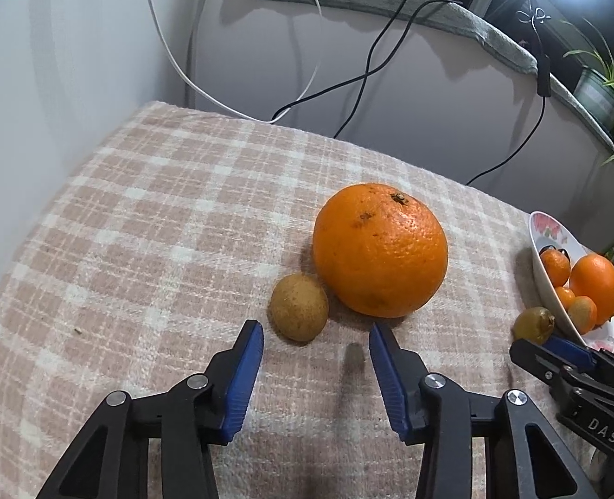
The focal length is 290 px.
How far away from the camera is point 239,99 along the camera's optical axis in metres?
0.37

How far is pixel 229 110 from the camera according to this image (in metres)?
0.35

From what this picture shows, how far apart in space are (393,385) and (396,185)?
0.616 feet

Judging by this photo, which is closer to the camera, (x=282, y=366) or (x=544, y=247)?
(x=282, y=366)

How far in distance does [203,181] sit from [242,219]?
4.4 centimetres

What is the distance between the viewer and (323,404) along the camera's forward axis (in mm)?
114

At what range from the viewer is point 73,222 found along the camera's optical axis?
0.437 ft

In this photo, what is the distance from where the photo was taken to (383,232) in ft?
0.39

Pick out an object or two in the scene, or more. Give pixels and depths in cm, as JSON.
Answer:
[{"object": "small tan round fruit", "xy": [298, 307], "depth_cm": 11.9}, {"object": "large orange", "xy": [379, 249], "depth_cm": 11.7}]

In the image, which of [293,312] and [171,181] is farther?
[171,181]

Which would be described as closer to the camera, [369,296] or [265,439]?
[265,439]

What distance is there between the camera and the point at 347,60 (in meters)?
0.32

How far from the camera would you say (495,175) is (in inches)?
17.03

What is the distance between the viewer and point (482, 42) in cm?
24.5

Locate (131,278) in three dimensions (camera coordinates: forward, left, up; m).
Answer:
(0.127, 0.091, -0.014)

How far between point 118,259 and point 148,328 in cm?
4.5

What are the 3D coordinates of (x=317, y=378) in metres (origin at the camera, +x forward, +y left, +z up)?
(0.122, -0.004, -0.059)

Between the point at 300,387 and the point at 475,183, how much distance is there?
1.620 ft
